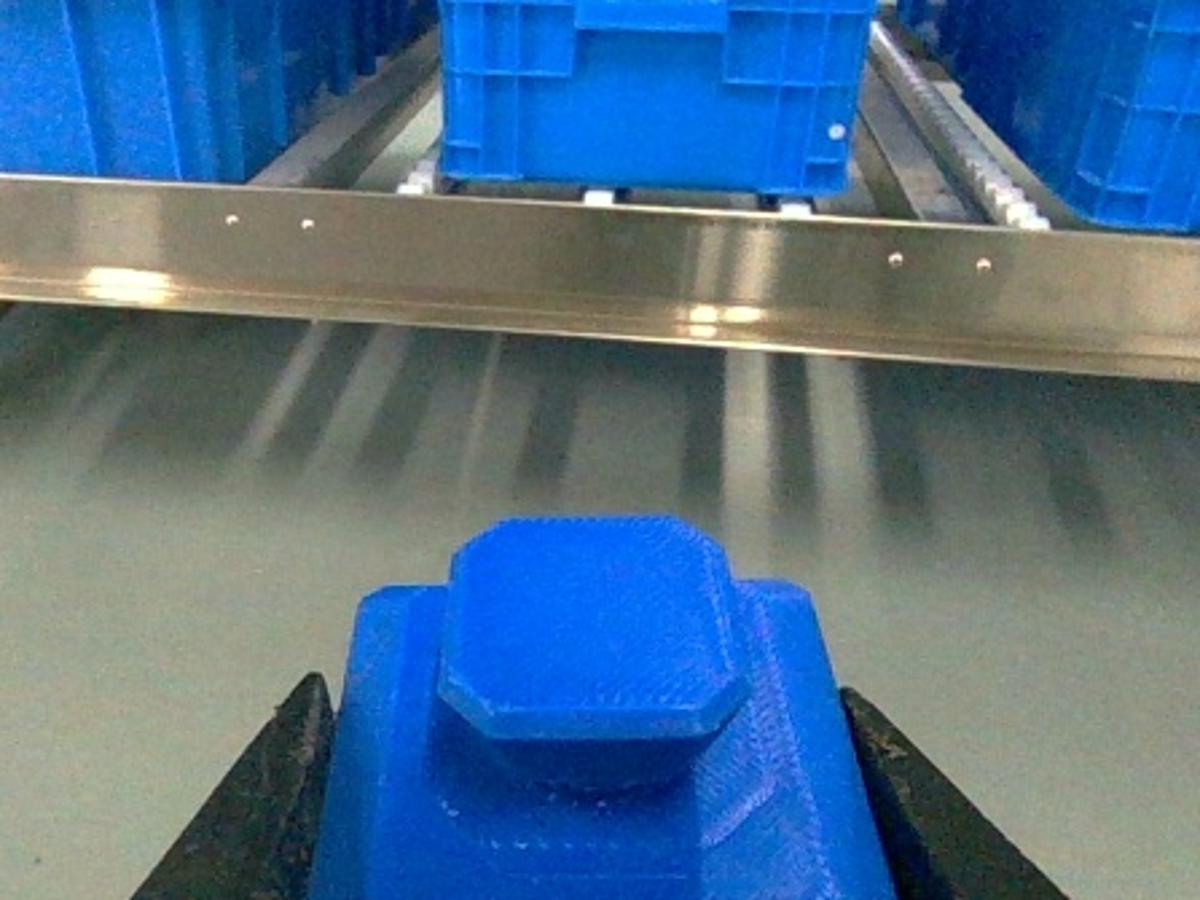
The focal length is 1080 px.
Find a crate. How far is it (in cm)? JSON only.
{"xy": [645, 47], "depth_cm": 75.7}
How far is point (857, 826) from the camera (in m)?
0.075
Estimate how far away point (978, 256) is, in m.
0.710
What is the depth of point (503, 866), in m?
0.068
